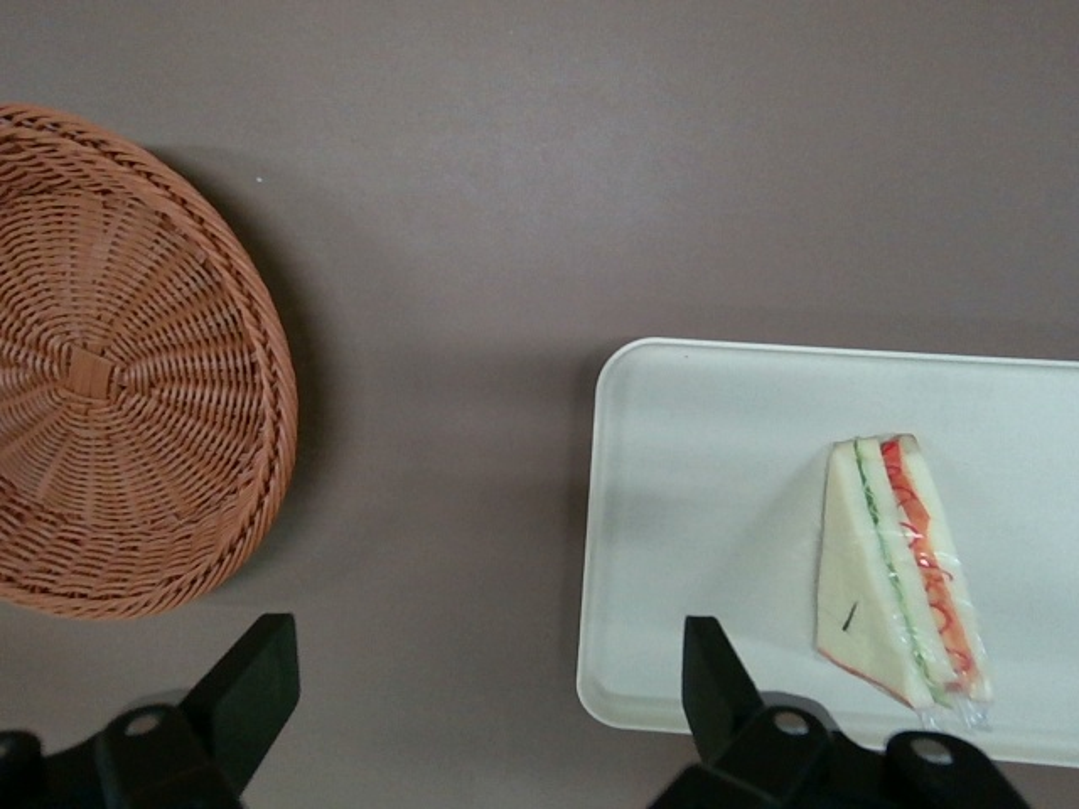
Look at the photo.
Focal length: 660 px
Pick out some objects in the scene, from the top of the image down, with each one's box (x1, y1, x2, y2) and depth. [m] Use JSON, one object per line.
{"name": "brown wicker basket", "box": [0, 104, 297, 619], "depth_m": 0.408}
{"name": "white tray", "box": [578, 339, 1079, 765], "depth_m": 0.405}
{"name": "wrapped sandwich", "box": [816, 435, 991, 725], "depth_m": 0.336}

